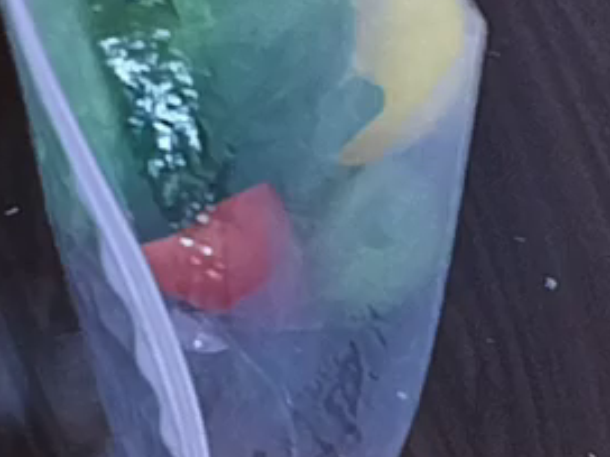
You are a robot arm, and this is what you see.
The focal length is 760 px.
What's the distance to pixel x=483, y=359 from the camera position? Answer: Its depth is about 400 mm.
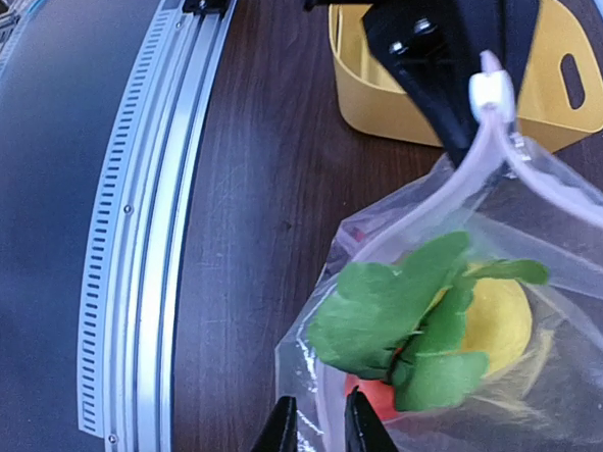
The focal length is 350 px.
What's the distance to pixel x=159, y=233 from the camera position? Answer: Its depth is about 361 mm.
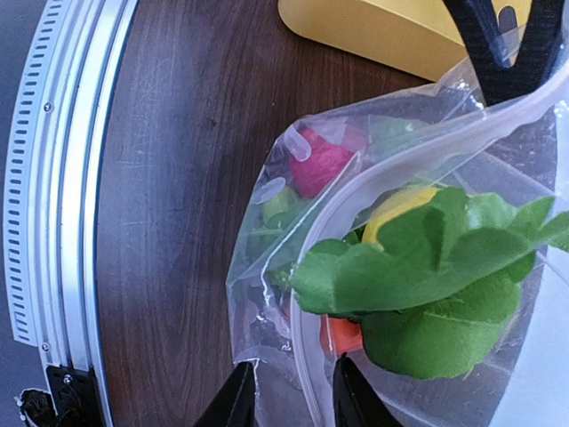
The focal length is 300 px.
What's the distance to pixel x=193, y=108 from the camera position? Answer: Its depth is about 276 mm.
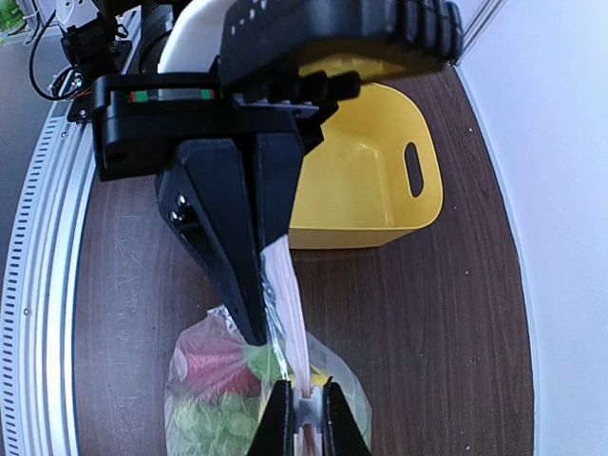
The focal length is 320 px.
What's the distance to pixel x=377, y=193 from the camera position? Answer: Its depth is about 473 mm.
